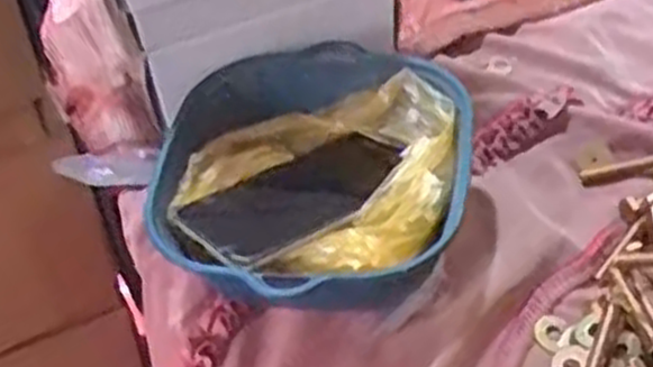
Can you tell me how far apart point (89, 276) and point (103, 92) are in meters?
0.135

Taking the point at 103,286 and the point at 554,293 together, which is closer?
the point at 554,293

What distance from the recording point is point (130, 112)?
66.7 centimetres

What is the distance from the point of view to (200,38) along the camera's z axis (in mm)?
578

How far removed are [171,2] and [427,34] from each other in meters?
0.239

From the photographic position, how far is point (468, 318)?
50.1 cm

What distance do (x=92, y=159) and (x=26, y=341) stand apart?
0.180m

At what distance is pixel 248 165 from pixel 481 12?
276 millimetres

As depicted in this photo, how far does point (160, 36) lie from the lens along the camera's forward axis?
565 mm

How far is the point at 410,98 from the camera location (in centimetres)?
58.4

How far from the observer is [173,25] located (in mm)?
562

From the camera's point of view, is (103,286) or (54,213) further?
(103,286)

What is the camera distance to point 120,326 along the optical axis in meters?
0.693

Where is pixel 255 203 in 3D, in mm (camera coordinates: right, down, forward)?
(-50, 15, 632)

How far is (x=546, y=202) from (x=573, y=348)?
0.121 meters

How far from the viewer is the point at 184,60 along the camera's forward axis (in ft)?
1.926

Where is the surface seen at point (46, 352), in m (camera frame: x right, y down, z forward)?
(-0.207, 0.126, 0.654)

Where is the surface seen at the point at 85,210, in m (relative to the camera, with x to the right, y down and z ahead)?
(-0.161, 0.019, 0.600)

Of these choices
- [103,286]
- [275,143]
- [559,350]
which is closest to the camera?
[559,350]

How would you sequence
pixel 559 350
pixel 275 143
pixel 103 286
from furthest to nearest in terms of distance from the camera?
1. pixel 103 286
2. pixel 275 143
3. pixel 559 350

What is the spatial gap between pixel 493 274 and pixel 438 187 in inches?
2.43

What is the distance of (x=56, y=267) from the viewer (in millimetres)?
611
